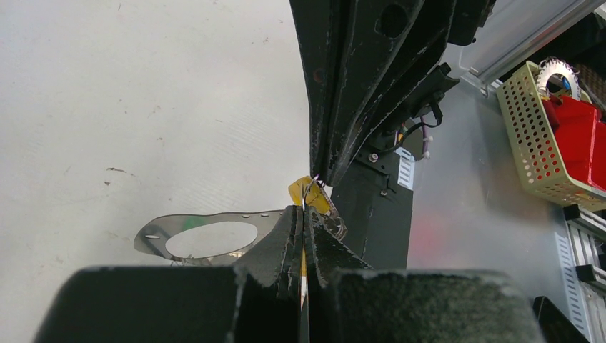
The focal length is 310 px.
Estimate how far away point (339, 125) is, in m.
0.12
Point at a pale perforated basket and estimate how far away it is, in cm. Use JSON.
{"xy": [548, 182], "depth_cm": 56.5}
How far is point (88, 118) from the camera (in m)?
0.32
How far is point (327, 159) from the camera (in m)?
0.14
